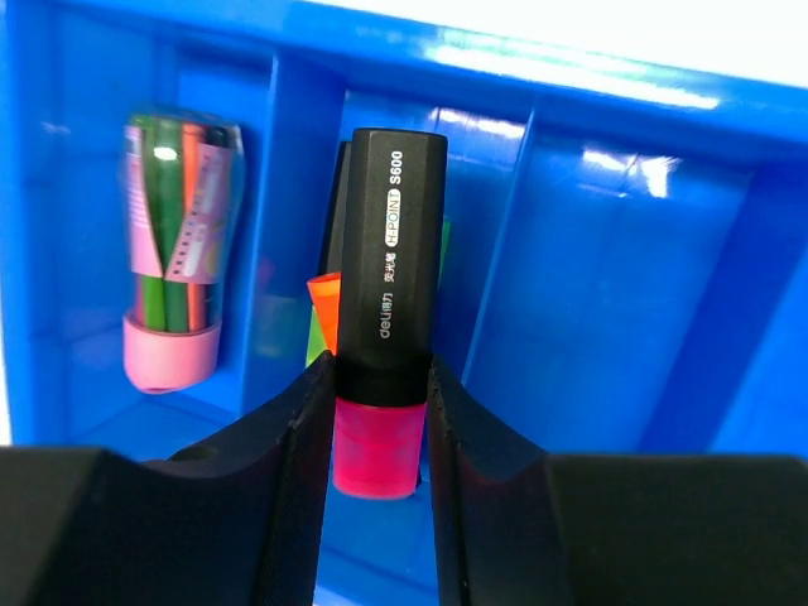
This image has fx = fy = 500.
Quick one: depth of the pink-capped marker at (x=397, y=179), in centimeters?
Estimated at 12.1 cm.
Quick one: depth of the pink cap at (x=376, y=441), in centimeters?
Estimated at 13.6 cm.
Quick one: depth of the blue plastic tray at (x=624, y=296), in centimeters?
Estimated at 20.1 cm.
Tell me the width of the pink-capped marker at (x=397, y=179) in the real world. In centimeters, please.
roughly 2.5 cm
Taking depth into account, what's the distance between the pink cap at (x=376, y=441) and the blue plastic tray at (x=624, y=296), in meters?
That's roughly 0.124 m.
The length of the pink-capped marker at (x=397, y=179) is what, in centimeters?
It's 9.9 cm long.
